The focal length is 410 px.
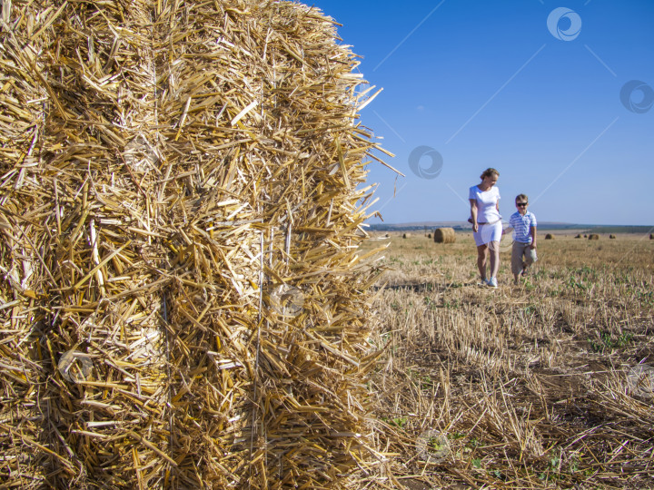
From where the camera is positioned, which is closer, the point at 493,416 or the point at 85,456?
the point at 85,456

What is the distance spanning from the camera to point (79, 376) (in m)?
1.91

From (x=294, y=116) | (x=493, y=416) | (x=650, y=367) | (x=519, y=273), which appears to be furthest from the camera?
(x=519, y=273)

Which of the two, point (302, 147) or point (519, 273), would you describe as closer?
point (302, 147)

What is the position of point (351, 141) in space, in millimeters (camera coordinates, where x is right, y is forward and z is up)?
(146, 2432, 622)

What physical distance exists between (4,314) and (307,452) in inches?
62.9

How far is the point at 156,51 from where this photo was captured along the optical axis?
2097 millimetres

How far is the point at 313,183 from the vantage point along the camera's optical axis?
7.60 feet

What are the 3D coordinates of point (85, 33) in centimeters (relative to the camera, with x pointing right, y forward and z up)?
(-115, 198, 101)

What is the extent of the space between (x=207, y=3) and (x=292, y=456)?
92.8 inches

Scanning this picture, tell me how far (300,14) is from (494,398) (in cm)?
300

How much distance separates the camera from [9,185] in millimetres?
1946

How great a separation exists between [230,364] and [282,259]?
58 centimetres

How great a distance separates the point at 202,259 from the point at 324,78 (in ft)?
4.21

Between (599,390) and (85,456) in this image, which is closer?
(85,456)

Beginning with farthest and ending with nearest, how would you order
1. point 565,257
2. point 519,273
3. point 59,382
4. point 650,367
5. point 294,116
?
point 565,257
point 519,273
point 650,367
point 294,116
point 59,382

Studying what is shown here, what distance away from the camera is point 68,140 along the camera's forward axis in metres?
1.98

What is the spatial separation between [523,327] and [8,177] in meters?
5.13

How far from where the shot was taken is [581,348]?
435cm

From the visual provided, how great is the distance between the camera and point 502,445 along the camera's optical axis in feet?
8.61

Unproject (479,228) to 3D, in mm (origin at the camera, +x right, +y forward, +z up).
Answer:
(2789, 7374, 308)

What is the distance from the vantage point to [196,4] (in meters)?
2.12

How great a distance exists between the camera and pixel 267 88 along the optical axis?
226cm
